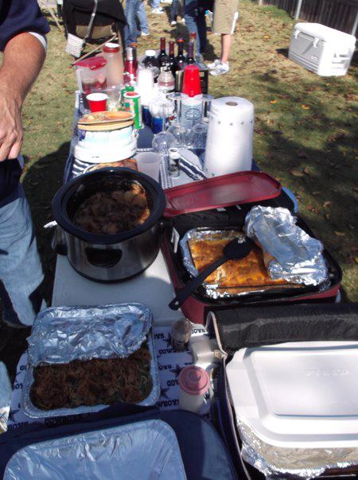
### Let me check the distance from the point at (26,293) to the aluminum foil pan near (83,356).
a) 39.1 centimeters b) 63.6 centimeters
b

### Let me check the distance from the food container near (226,215) to the foil covered tray near (87,344).
a) 25.3 centimeters b) 13.3 centimeters c) 48.3 centimeters
c

### Let me check the distance from the point at (123,312) to the disposable aluminum tray near (103,454).
a) 250.9 centimeters b) 32.6 centimeters c) 127.1 centimeters d) 64.4 centimeters
b

